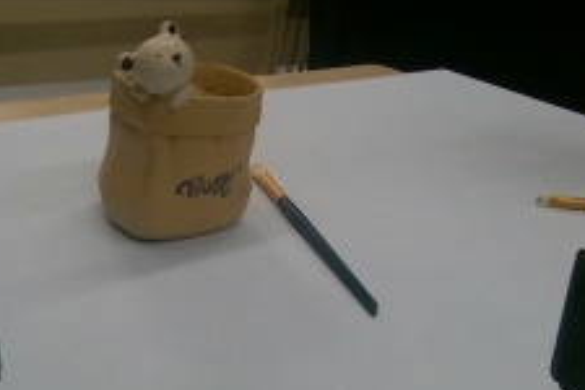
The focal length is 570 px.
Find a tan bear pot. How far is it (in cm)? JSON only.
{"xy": [175, 165], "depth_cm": 27.3}
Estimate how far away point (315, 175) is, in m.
0.390
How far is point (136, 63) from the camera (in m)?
0.245
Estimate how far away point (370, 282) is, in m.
0.284
